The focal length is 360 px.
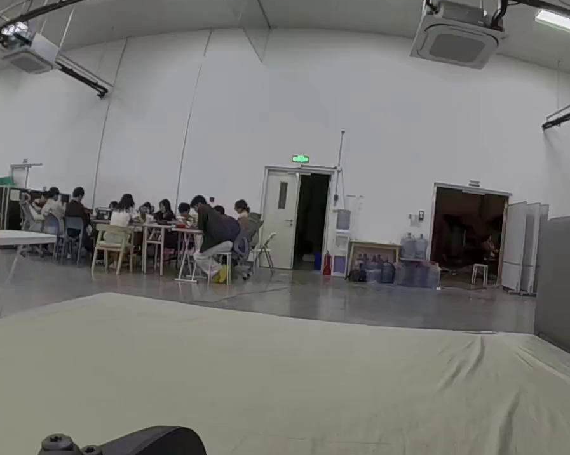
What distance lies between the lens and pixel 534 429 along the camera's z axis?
0.492 meters

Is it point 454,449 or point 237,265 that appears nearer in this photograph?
point 454,449

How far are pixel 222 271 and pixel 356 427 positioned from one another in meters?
4.706

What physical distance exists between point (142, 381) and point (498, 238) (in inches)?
304.48

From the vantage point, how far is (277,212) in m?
7.387

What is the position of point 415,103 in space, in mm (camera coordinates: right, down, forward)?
(2538, -2630, 6861)

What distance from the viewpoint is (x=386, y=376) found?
32.57 inches

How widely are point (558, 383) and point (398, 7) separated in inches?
281.02

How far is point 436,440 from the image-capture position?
0.513 m

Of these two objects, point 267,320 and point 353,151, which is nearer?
point 267,320

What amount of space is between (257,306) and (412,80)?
564.9 centimetres

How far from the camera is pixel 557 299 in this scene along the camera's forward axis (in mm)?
1012

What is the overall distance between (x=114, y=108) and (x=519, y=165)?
30.885 feet

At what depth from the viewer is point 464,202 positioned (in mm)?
6877

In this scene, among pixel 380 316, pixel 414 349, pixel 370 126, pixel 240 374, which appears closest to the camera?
pixel 240 374

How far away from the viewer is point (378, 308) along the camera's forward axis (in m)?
4.377

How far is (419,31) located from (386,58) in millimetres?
3630

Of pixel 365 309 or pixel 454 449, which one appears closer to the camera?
pixel 454 449

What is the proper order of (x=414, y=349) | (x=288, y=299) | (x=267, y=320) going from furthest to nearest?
(x=288, y=299) → (x=267, y=320) → (x=414, y=349)

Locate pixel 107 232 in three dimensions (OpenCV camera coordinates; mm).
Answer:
(-2761, 32, 5276)

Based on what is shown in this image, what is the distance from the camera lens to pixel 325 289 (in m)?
5.524

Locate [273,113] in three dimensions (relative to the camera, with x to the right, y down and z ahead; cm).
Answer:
(-32.9, -234.5, 744.0)

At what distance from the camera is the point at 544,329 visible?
1.083m
